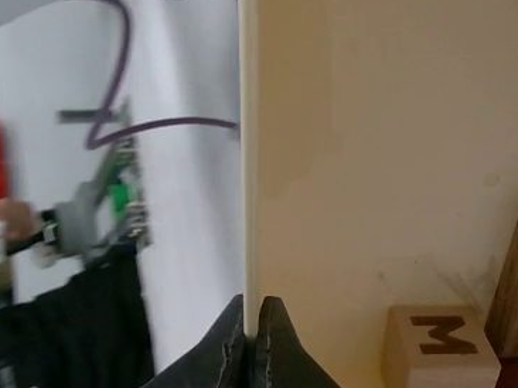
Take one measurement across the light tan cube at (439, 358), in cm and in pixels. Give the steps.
True size ≈ 3.9 cm
Endpoints: (382, 358), (496, 358)
Apparent size = 496 - 382 = 114 px
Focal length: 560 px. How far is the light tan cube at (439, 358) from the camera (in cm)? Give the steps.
Distance = focal length × true size / apparent size = 560 × 3.9 / 114 = 19.2 cm
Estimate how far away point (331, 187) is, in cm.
17.0
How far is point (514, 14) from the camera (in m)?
0.14
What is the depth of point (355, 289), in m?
0.19
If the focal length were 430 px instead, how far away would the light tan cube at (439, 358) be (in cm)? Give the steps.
Distance = focal length × true size / apparent size = 430 × 3.9 / 114 = 14.7 cm
